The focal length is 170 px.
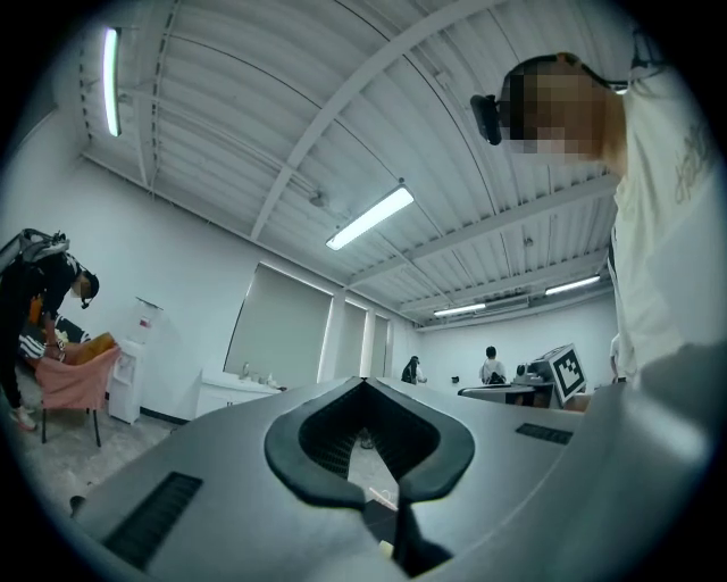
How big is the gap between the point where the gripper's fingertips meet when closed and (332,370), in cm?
336.4

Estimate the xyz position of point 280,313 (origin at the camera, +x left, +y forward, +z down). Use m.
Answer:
(1.462, 2.771, 0.371)

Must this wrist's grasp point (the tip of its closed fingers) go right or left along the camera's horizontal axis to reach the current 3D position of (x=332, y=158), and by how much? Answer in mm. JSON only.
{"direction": "left", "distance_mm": 331}

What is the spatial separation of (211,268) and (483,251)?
4.19m

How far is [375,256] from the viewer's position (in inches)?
113.32

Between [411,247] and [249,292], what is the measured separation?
8.763ft

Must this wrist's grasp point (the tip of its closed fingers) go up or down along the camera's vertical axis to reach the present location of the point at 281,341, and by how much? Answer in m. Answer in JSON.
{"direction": "down", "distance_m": 0.785}

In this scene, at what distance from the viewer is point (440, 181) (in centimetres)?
152.2

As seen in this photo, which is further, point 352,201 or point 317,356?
point 317,356

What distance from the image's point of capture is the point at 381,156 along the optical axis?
1.38 meters

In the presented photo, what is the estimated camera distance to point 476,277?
3.09 m

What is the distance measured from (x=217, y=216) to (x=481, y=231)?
145.21 inches

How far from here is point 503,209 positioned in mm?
1646

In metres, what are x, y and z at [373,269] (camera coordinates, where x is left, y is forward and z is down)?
(-0.150, 3.137, -0.400)

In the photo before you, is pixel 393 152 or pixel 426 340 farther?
pixel 426 340

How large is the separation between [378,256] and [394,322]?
96.14 inches

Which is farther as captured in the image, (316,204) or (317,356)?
(317,356)

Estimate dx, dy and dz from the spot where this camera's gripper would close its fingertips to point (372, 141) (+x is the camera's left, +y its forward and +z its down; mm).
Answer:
(-55, 1144, -1404)

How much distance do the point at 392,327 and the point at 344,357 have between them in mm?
1680

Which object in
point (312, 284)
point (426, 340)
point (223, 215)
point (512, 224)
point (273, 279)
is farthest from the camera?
point (426, 340)

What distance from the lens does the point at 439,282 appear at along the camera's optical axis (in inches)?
133.58

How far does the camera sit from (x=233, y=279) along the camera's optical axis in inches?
90.21

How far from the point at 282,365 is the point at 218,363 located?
992 millimetres

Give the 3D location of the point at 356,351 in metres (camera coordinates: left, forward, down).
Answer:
(0.201, 3.758, 1.362)

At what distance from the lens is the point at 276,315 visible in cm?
271.7

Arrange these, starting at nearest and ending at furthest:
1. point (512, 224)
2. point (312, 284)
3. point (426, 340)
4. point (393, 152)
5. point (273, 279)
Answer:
point (393, 152) < point (512, 224) < point (273, 279) < point (312, 284) < point (426, 340)

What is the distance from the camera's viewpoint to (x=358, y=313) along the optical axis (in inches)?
160.75
